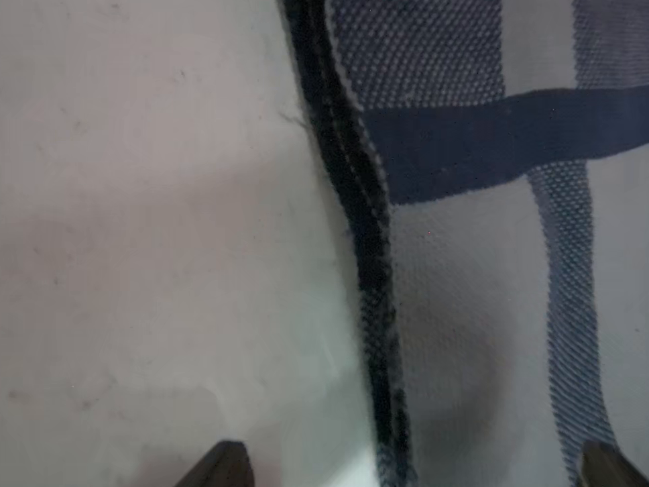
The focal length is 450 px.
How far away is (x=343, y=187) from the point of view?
0.380 feet

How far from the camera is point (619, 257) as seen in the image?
0.473 feet

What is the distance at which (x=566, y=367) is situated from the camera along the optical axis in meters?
0.133

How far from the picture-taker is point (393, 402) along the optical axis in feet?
0.371

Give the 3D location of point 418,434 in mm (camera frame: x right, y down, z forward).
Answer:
(24, 43, 110)

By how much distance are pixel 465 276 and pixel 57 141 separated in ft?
0.294

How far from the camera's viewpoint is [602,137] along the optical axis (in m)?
0.137

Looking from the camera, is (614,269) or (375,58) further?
(614,269)

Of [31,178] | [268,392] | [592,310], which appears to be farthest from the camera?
[592,310]

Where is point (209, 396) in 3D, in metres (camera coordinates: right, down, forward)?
(-0.024, 0.032, 0.110)

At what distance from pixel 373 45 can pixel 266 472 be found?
99 mm

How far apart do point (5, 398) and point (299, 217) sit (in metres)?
0.063

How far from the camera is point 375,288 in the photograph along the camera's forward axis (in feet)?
0.363

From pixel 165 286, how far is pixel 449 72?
8.2 centimetres

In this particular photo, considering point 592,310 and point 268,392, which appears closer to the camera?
point 268,392

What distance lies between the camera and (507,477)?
12.2 centimetres

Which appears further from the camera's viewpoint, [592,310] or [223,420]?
[592,310]

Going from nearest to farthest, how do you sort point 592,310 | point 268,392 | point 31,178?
point 31,178 < point 268,392 < point 592,310

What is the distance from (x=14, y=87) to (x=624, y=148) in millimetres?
171

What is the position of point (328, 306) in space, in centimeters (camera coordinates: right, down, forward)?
(0.2, 1.5, 12.2)

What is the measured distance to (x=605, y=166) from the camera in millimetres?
138

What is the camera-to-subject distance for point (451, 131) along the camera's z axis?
10.8cm

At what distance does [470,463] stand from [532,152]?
0.268ft
